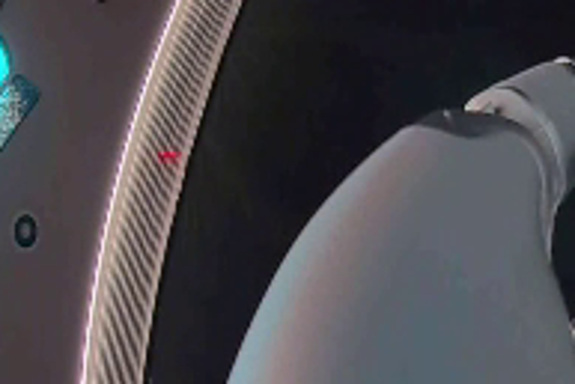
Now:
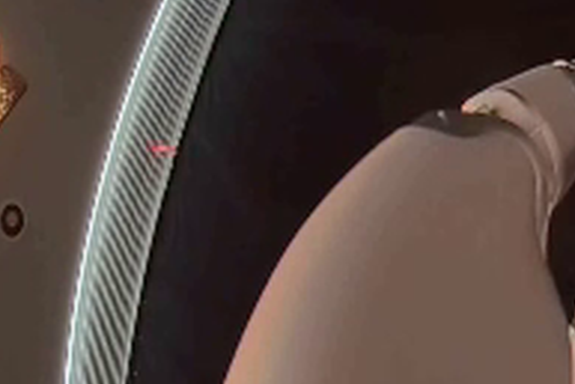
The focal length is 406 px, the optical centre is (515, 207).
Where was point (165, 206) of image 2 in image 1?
[177, 213]
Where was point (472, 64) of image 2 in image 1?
[478, 62]
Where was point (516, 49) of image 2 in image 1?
[525, 46]
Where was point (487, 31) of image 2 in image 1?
[495, 29]
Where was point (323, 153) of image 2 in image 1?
[333, 155]
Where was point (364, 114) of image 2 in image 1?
[374, 116]
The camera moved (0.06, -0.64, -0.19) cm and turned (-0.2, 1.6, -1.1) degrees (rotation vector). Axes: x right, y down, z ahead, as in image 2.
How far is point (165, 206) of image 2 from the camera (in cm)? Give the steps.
Match in image 1: (177, 213)
Lens distortion: too large to triangulate
Estimated depth: about 110.5 cm
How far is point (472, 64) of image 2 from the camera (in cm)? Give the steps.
Match in image 1: (478, 62)
Lens distortion: too large to triangulate
Estimated depth: about 79.3 cm
